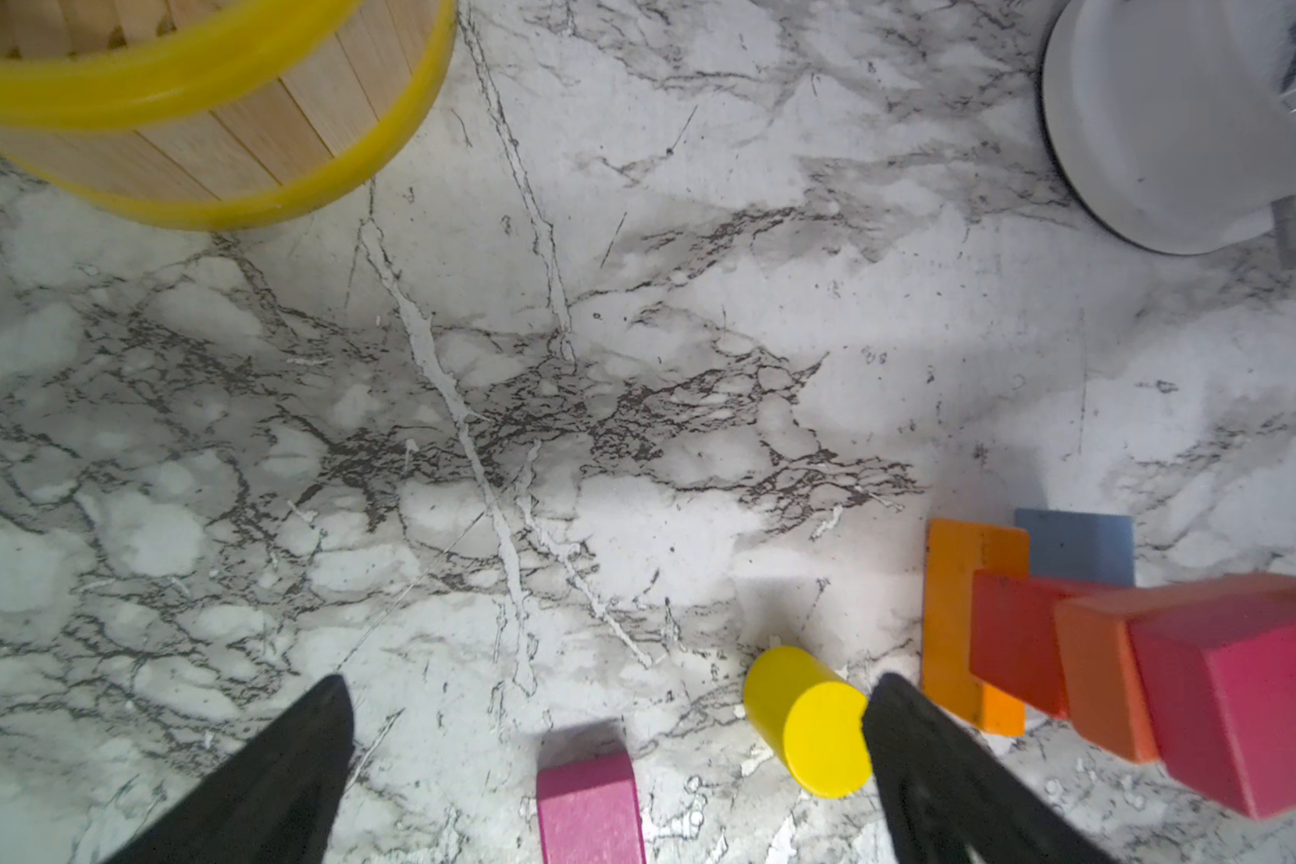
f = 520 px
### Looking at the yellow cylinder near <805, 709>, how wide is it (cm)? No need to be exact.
Roughly 3 centimeters

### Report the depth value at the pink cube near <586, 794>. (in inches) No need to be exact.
Roughly 6 inches

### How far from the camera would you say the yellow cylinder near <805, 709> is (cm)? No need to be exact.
Roughly 15 centimeters

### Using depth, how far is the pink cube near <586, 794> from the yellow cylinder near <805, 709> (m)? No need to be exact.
Roughly 0.07 meters

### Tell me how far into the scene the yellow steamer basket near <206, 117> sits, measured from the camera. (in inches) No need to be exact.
Roughly 5 inches

